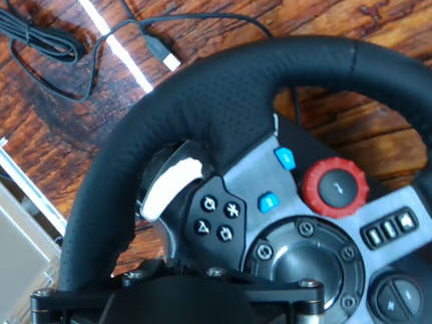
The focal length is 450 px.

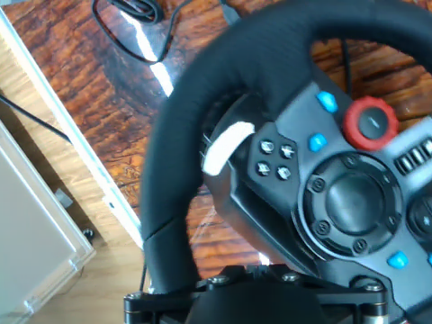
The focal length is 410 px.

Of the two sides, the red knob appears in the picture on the right.
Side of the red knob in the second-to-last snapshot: right.
